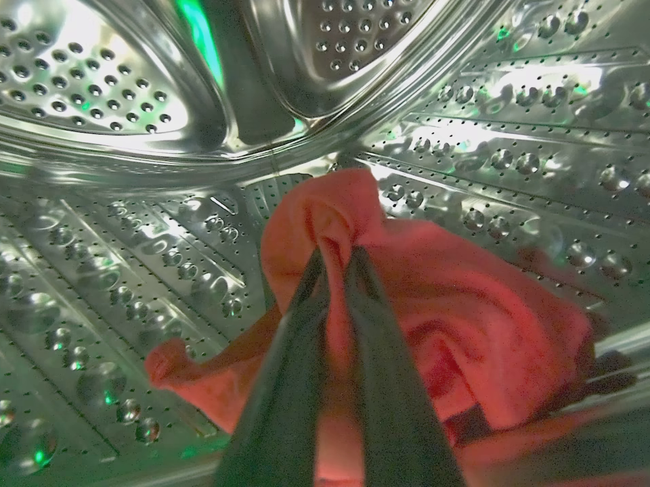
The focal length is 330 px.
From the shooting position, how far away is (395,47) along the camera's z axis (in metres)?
0.276

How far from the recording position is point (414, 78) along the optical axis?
29.3cm

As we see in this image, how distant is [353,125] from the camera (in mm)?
329

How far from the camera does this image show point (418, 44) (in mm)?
273

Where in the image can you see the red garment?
[443, 318]

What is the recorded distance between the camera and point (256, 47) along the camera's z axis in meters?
0.264

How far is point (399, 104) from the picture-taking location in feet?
1.014

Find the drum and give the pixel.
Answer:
(84, 256)

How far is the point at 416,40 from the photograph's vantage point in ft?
0.888
